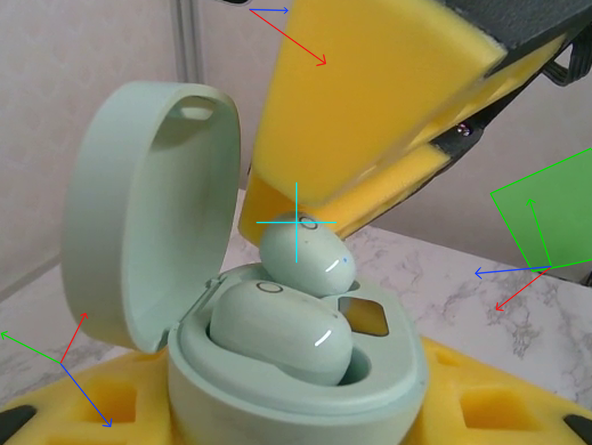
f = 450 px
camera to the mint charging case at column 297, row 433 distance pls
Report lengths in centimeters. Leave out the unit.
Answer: 5.1
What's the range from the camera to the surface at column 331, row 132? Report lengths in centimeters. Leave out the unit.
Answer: 7.1
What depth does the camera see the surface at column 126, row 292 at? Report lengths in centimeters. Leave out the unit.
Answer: 5.4
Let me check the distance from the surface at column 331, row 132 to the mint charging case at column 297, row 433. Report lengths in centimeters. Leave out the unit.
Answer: 4.4
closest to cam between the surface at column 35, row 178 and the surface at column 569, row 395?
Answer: surface at column 569, row 395
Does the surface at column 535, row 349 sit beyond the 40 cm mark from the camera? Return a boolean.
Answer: True
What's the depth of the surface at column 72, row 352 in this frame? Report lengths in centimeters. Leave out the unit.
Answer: 49.5
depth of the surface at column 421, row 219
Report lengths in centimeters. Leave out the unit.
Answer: 76.6
